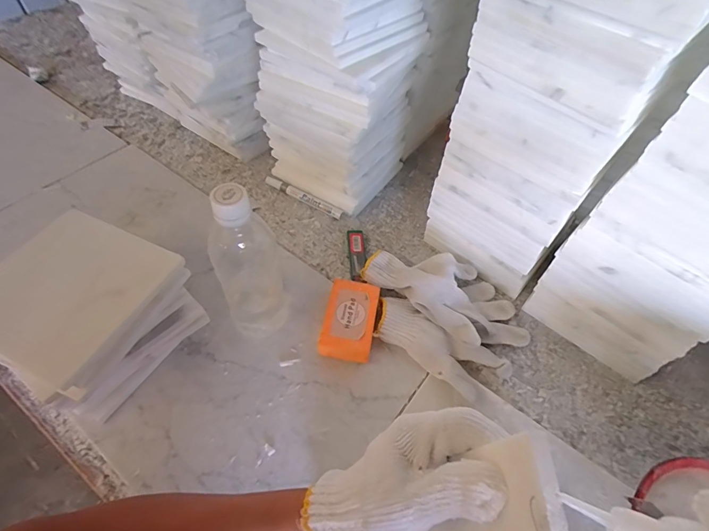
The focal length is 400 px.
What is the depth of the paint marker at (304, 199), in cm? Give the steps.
Edges: (265, 178), (341, 215)
True size across the view ≈ 13.5 cm
Apparent size = √((341 - 265)² + (215 - 178)²) = 85 px
Depth = focal length × true size / apparent size = 400 × 13.5 / 85 = 63.5 cm
